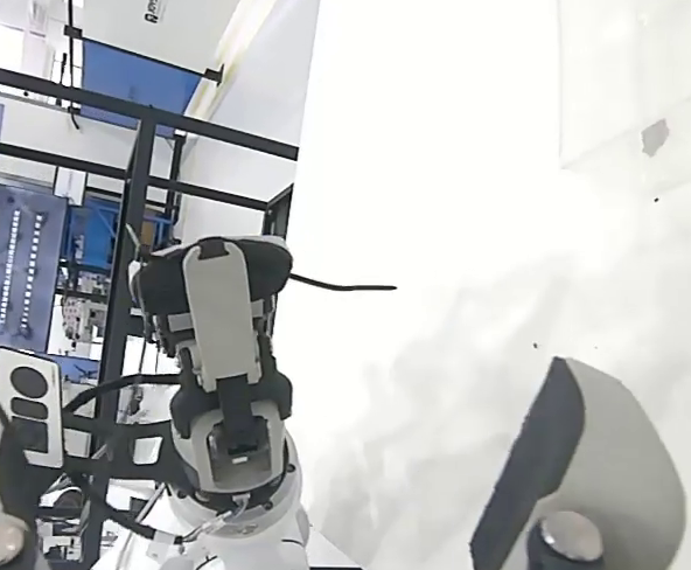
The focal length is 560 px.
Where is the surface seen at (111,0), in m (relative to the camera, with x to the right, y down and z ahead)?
(-1.385, -1.638, 3.291)

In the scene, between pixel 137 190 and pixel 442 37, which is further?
pixel 137 190

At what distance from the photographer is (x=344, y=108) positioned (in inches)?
21.60

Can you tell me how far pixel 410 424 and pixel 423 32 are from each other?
0.287m

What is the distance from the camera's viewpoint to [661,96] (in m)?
0.242

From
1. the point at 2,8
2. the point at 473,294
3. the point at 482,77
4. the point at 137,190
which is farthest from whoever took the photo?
the point at 2,8

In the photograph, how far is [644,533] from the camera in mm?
75

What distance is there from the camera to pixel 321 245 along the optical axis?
20.87 inches

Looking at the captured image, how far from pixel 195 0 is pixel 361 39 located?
3223 millimetres

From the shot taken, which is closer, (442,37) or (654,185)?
(654,185)

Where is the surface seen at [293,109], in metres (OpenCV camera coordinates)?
(-0.262, -0.769, 2.661)

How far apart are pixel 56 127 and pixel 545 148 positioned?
389.0 cm

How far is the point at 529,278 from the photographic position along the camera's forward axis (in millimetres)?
291

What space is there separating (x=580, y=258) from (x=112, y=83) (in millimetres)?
4395

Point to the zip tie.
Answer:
(351, 285)

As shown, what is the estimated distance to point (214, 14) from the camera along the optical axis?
3.410m

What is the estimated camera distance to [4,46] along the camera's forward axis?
16.122 feet

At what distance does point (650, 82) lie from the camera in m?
0.248
